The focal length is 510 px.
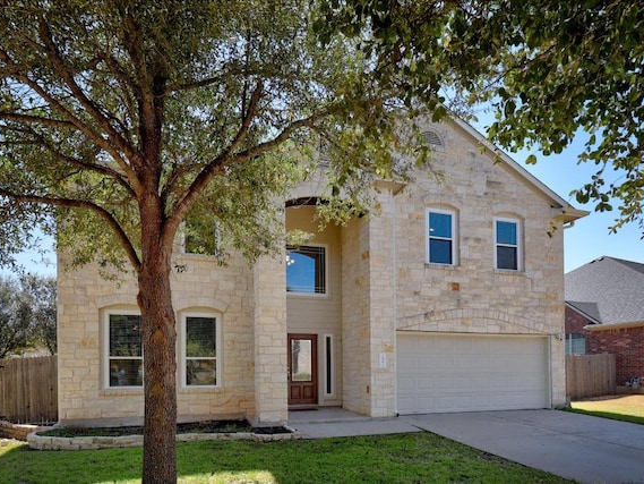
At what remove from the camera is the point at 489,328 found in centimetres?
1467

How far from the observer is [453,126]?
15026mm

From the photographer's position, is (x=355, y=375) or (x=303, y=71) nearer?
(x=303, y=71)

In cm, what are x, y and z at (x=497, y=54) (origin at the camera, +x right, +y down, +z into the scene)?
(191, -203, 561)

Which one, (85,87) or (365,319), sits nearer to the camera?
(85,87)

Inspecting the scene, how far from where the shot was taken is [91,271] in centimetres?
1155

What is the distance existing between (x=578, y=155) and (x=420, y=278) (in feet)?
24.2

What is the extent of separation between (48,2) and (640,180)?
7438 millimetres

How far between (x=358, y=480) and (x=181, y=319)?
6391 mm

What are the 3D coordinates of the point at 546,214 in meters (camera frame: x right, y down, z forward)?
(6.88, -0.83, 15.87)

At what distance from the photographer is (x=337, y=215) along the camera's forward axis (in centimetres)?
839

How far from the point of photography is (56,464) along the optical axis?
8.13 metres

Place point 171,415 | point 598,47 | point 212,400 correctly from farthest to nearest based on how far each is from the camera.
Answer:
point 212,400 > point 171,415 > point 598,47

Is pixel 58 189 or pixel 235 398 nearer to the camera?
pixel 58 189

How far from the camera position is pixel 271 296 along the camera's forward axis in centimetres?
1196

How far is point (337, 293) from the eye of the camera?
1506cm

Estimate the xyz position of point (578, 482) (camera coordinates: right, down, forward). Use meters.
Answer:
(3.80, 3.55, 7.66)

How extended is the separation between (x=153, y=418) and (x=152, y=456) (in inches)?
15.8

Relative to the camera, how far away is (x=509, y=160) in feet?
51.4

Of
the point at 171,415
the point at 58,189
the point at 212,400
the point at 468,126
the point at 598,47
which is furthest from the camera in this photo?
the point at 468,126

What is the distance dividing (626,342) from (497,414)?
1004 centimetres

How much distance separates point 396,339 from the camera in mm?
13681

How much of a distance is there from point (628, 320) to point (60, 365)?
66.3 feet
